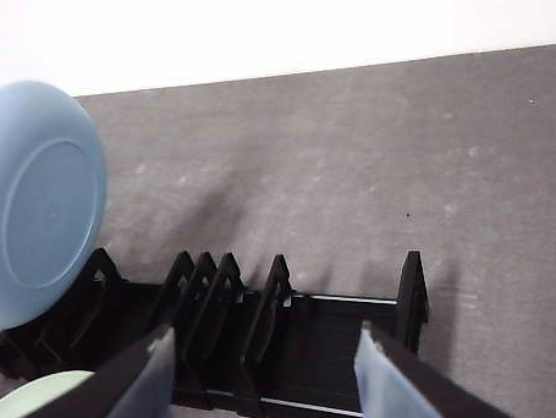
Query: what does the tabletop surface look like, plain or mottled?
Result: It's mottled, with faint lighter patches and small specks.
Query: Given the rack located at 271,350 and the blue plate located at 21,218, return the one farther from the camera.
Result: rack
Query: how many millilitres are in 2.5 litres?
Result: 2.5 litres is 2500 millilitres.
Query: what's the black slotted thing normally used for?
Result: Holding dishes upright to dry
Query: Estimate depth: the surface at 168,218. [mm]
Result: 658
Query: Find the distance between the surface at 517,314 and the camera. [mm]
Result: 445
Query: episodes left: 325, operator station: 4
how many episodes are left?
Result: 325 episodes
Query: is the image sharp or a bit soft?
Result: A bit soft and grainy
Query: What distance is the surface at 375,203 from the camera at (mm)?
Result: 580
